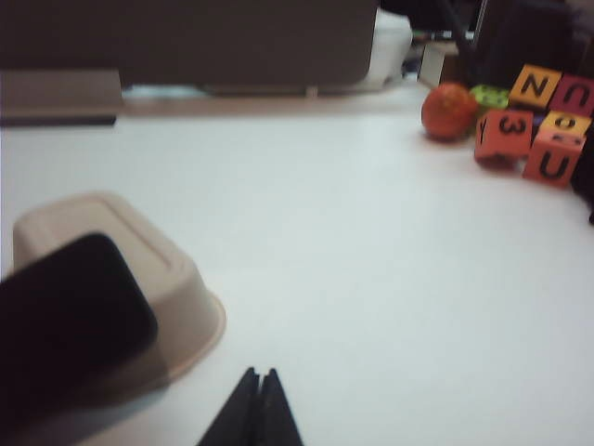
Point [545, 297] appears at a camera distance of 33.9 cm.
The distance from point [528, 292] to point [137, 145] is 48.0 cm.
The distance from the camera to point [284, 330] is 29.8 cm.
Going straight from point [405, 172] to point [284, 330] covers 30.2 cm.
